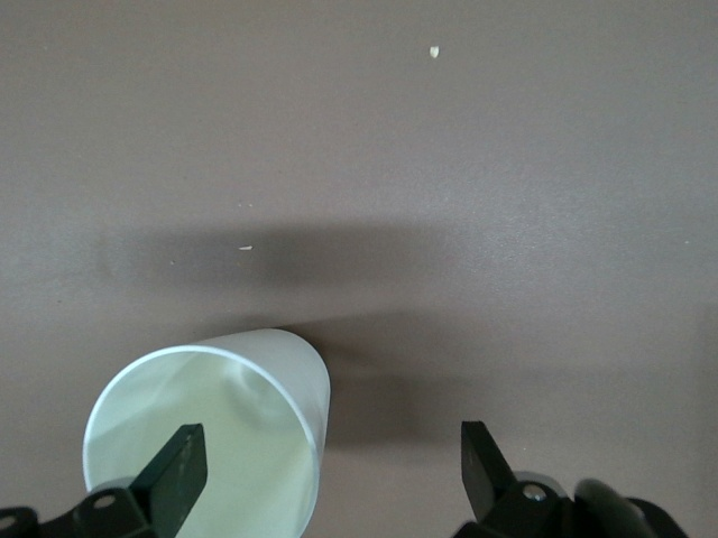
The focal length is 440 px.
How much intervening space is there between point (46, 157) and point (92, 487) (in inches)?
6.64

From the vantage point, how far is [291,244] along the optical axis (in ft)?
0.69

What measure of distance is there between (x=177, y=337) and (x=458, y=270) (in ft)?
0.47

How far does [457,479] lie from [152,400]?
142 mm

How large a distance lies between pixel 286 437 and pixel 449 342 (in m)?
0.09

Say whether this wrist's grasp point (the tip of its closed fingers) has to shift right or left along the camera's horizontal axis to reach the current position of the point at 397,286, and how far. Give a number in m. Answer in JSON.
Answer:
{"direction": "right", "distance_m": 0.028}

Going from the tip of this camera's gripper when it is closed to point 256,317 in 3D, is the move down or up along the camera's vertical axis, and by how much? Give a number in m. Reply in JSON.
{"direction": "up", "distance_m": 0.037}

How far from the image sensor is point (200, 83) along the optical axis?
0.21 meters

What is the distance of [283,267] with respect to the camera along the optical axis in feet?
0.69

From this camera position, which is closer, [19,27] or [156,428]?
[156,428]

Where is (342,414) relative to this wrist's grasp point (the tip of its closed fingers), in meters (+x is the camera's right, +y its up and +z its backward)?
(0.002, -0.010, -0.047)

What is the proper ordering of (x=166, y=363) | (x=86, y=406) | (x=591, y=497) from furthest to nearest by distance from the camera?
(x=86, y=406) → (x=166, y=363) → (x=591, y=497)

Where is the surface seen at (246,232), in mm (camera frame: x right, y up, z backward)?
(-56, 19, -211)

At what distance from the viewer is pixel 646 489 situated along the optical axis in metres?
0.20

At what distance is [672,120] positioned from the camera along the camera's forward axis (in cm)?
19.0

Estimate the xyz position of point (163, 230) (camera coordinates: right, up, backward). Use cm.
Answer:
(-9.8, 2.0, -21.4)

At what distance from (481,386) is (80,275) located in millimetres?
207

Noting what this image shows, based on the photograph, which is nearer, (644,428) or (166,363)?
(166,363)

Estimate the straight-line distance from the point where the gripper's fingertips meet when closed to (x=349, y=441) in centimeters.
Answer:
5.3

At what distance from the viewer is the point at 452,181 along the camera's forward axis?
7.89 inches

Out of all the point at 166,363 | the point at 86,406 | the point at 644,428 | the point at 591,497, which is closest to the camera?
the point at 591,497

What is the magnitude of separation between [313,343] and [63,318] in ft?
0.43

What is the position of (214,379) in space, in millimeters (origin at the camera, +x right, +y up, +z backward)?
(-70, -52, -206)

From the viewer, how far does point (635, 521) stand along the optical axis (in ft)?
0.30

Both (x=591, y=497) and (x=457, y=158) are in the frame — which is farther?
(x=457, y=158)

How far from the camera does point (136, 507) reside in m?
0.10

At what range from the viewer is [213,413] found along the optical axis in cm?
20.1
